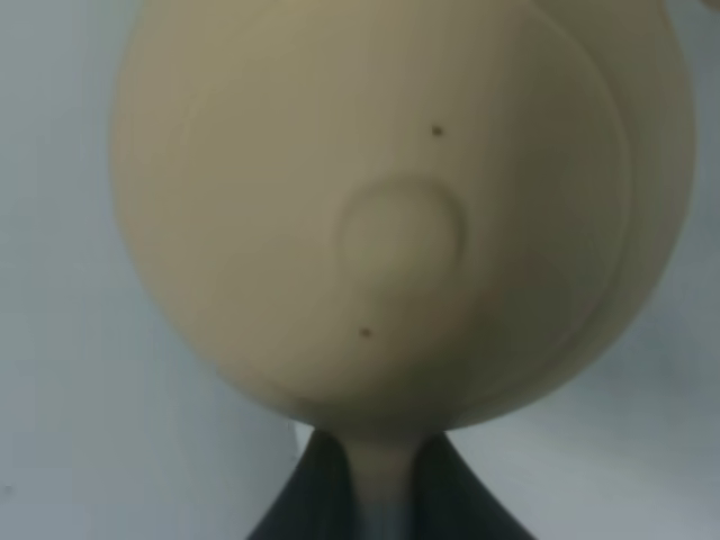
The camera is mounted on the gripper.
From the lens, the spot at (691, 488) is about 15.9 cm away.
The spot at (531, 433) and the spot at (684, 443) sit about 4.2 cm from each other.
As far as I can tell, the spot at (575, 407) is 17.8 cm from the camera.
In this image, the depth of the spot at (658, 450) is roughly 16.3 cm.
The distance from the camera to the spot at (659, 464) is 16.3 cm.
Going straight from the spot at (691, 488) to the spot at (575, 407) covers 3.2 cm.
Seen from the camera, the spot at (531, 433) lies at a depth of 19.0 cm.
The range from the camera to the spot at (593, 516) is 18.1 cm.
